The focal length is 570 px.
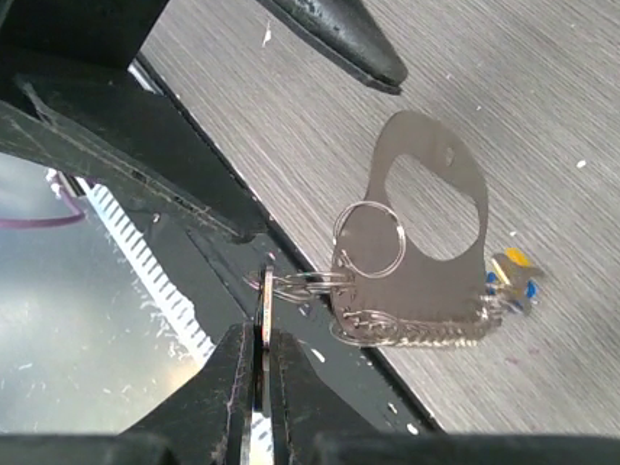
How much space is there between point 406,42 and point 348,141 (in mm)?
86

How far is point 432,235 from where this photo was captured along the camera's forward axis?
1.392ft

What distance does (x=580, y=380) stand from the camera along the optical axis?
373 millimetres

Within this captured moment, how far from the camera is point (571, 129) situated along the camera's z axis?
39.6 centimetres

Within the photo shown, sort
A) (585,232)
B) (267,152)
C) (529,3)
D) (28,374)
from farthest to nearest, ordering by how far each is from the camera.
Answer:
(28,374) → (267,152) → (529,3) → (585,232)

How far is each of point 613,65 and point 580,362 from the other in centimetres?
19.6

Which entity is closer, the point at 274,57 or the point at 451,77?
the point at 451,77

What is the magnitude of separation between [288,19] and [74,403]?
52.4 centimetres

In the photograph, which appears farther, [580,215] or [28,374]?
[28,374]

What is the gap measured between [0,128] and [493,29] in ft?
1.22

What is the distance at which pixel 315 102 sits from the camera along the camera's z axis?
479 mm

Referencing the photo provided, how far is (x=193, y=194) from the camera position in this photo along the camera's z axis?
0.16 m

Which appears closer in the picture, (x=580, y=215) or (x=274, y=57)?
(x=580, y=215)

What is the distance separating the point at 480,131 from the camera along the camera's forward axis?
1.380 ft

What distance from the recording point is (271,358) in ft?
0.38

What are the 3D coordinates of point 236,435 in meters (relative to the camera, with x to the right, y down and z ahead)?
(-0.010, 0.028, 0.077)

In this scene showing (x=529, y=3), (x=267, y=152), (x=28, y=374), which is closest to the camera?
(x=529, y=3)

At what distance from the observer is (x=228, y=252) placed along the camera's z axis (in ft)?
1.62

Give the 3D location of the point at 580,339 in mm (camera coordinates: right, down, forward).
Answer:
(176, 70, 377)

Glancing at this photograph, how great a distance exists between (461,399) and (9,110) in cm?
35.1

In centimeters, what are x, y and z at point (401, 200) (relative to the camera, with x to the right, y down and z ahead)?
(6.9, -2.3, 43.8)

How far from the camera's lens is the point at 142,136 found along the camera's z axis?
166 millimetres

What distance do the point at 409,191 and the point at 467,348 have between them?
12.2 centimetres
